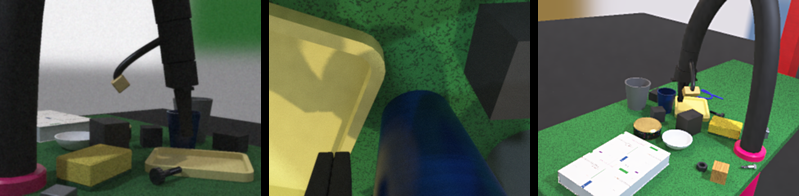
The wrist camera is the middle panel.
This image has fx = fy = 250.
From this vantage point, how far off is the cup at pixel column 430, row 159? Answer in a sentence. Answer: It's 4.3 inches away.
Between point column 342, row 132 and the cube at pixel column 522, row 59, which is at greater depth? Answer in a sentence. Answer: That's point column 342, row 132.
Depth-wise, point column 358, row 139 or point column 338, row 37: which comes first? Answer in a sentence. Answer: Point column 338, row 37 is in front.
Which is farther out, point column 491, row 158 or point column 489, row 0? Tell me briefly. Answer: point column 491, row 158
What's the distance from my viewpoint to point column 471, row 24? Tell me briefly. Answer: About 5.2 inches from the camera.
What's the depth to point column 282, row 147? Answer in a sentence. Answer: I'd say 6.8 inches.
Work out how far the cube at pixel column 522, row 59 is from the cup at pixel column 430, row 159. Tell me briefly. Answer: Looks like 2.1 inches.
